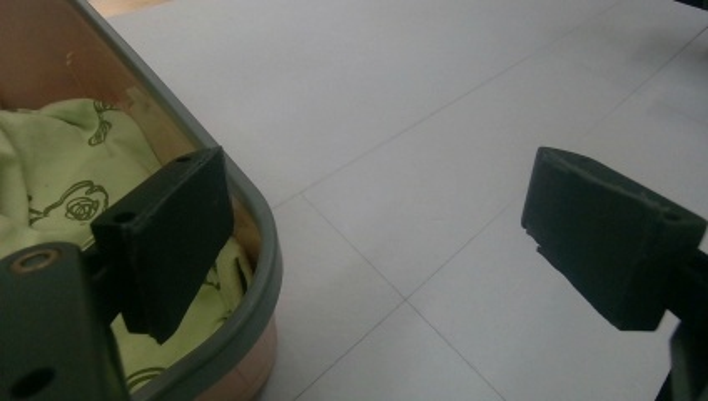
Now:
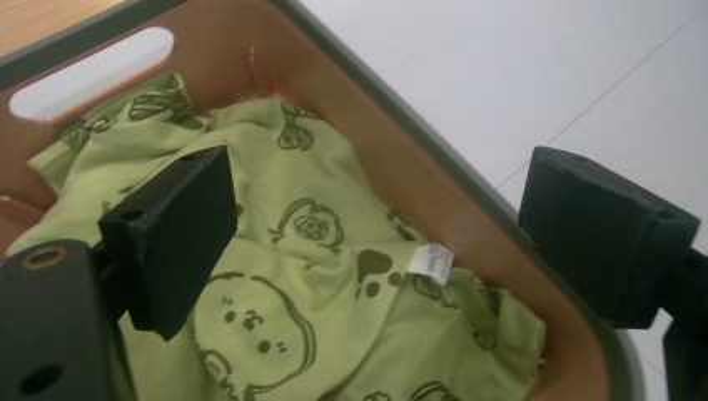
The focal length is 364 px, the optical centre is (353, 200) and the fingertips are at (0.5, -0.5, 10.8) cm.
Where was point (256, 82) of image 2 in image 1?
[77, 85]
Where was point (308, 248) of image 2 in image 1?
[68, 227]
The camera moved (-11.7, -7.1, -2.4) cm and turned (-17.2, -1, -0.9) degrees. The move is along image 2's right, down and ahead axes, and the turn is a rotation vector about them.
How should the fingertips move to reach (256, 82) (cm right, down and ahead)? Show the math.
Same point in image 1: (77, 85)
Lens distortion: small
With the camera's turn undone = (77, 85) rotated by (17.2, 1, 0.9) degrees = (47, -55)
Shift in x = 47 - 256 = -209 px
Pixels from centre = 47 - 353 = -306 px
Depth = (focal length * move right - pixels from centre * move ahead) / shift = (364 * (-11.7) - (-306) * (-2.4)) / (-209) = (-4258.8 - 734.4) / (-209) = -4993.2 / (-209) = 23.9 cm
Right of the camera = (x - centre x) * depth / focal length = (256 - 353) * 23.9 / 364 = -6.4 cm
Down from the camera = (y - centre y) * depth / focal length = (82 - 200) * 23.9 / 364 = -7.7 cm
From the fingertips = (right, down, depth) - fingertips = (-6.4, -7.7, 23.9) - (0.5, -0.5, 10.8) = (-6.9, -7.2, 13.1) cm
Between the fingers? no
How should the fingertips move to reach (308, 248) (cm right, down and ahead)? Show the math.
Same point in image 1: (68, 227)
Lens distortion: small
With the camera's turn undone = (68, 227) rotated by (17.2, 1, 0.9) degrees = (72, 112)
Shift in x = 72 - 308 = -236 px
Pixels from centre = 72 - 353 = -281 px
Depth = (focal length * move right - pixels from centre * move ahead) / shift = (364 * (-11.7) - (-281) * (-2.4)) / (-236) = (-4258.8 - 674.4) / (-236) = -4933.2 / (-236) = 20.9 cm
Right of the camera = (x - centre x) * depth / focal length = (308 - 353) * 20.9 / 364 = -2.6 cm
Down from the camera = (y - centre y) * depth / focal length = (248 - 200) * 20.9 / 364 = 2.8 cm
From the fingertips = (right, down, depth) - fingertips = (-2.6, 2.8, 20.9) - (0.5, -0.5, 10.8) = (-3.1, 3.3, 10.1) cm
Between the fingers? no
